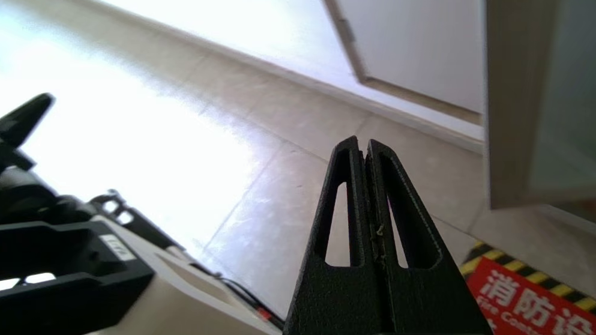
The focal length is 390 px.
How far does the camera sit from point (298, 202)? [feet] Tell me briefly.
Maybe 5.4ft.
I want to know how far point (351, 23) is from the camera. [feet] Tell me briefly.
Somewhere near 4.3ft.
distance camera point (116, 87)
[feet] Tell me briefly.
Depth: 8.7ft.
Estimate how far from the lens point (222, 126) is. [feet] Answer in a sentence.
Its depth is about 6.7ft.
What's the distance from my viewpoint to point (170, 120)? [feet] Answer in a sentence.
I'd say 7.4ft.
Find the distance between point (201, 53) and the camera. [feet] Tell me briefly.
Approximately 7.9ft.
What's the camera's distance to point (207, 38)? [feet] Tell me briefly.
Close to 7.6ft.
